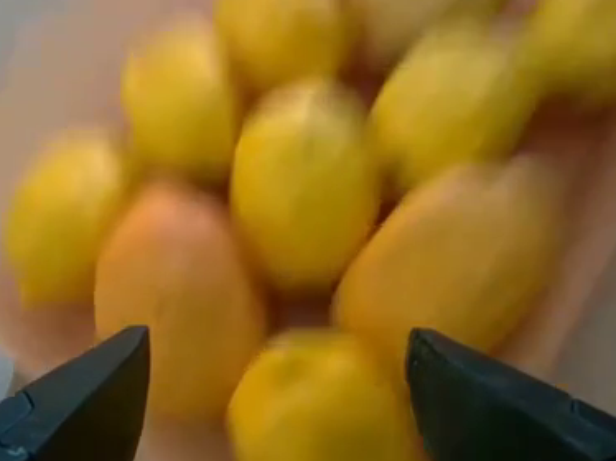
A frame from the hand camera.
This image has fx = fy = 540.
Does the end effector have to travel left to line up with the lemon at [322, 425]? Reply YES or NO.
NO
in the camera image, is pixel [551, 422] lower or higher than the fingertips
lower
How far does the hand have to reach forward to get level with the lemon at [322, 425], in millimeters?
14 millimeters
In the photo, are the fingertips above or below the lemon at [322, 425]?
above
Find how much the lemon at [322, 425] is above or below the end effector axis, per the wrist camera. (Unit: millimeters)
down 28 millimeters
